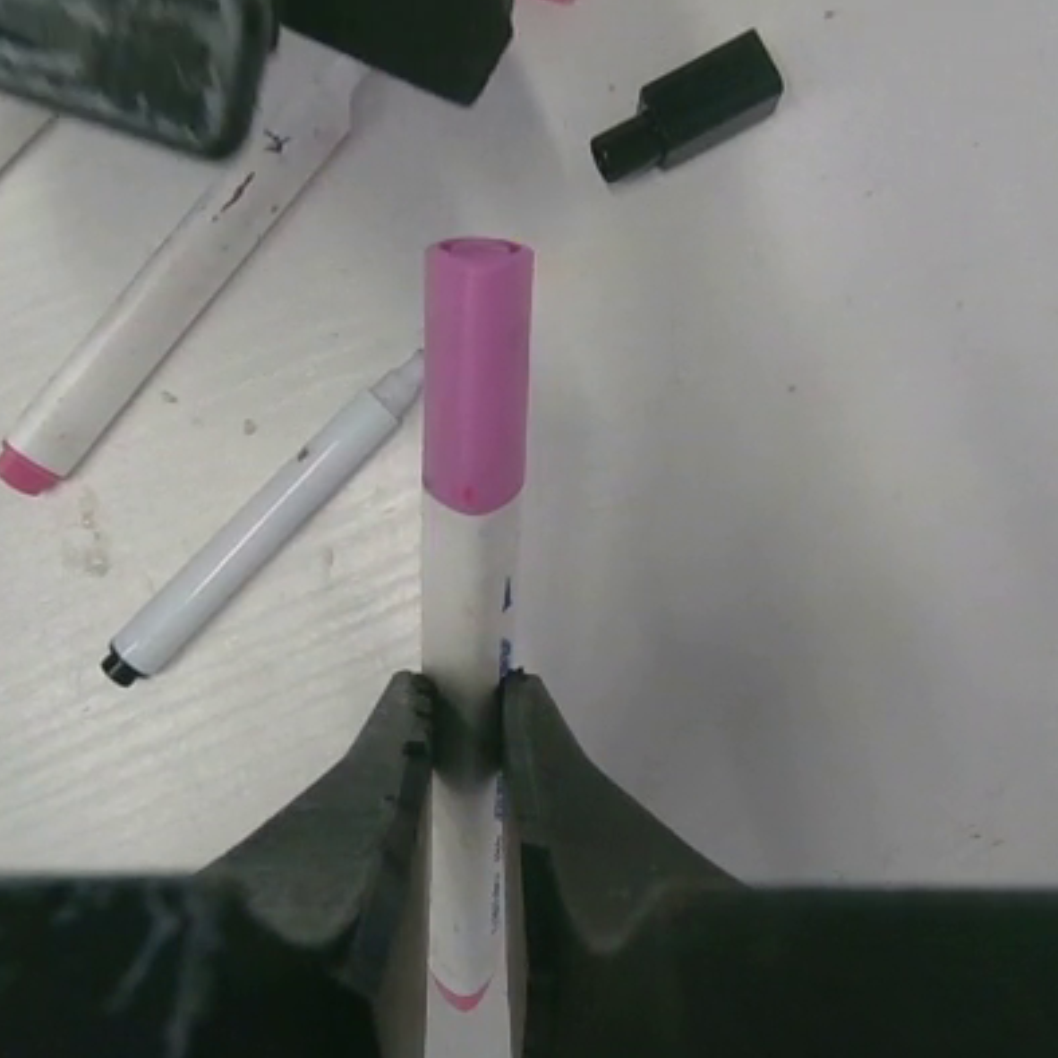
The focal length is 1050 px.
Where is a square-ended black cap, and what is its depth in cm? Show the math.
Pixel: (691, 108)
Endpoints: (593, 161), (773, 65)
Size in the image = sqrt((773 - 593)^2 + (161 - 65)^2) = 204 px
True size ≈ 3.5 cm
Distance = focal length * true size / size in the image = 1050 * 3.5 / 204 = 18.0 cm
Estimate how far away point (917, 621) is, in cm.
18.9
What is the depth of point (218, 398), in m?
0.199
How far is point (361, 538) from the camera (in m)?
0.196
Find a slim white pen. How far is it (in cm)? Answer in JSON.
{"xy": [473, 573], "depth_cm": 12.9}
